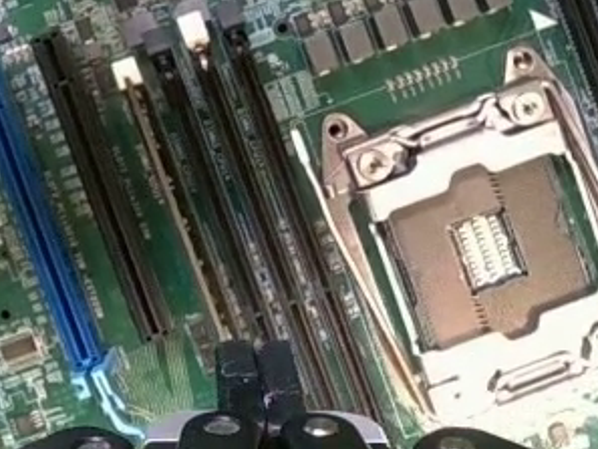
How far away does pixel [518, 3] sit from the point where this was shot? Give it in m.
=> 0.23m from the camera.
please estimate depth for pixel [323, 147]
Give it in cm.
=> It's roughly 22cm from the lens.
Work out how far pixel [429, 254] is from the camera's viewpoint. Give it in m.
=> Its depth is about 0.23m.
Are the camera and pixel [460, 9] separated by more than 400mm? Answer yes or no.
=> no
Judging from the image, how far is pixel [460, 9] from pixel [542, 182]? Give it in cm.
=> It's about 5cm.
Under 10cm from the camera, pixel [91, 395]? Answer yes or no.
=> no
